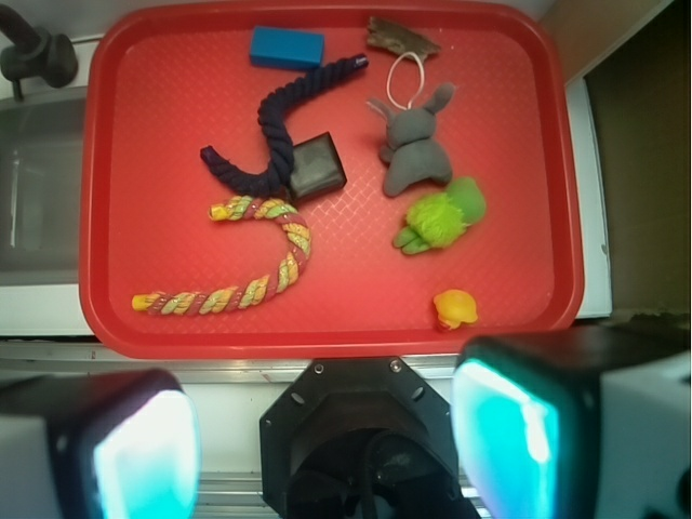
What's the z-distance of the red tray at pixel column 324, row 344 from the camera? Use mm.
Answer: Looks like 273 mm.
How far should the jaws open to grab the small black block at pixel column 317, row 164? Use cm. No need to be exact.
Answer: That'd be about 4 cm.
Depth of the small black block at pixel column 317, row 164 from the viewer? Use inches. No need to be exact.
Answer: Roughly 11 in from the viewpoint.
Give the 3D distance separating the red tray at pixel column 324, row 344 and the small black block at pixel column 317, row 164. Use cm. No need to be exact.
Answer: My estimate is 14 cm.
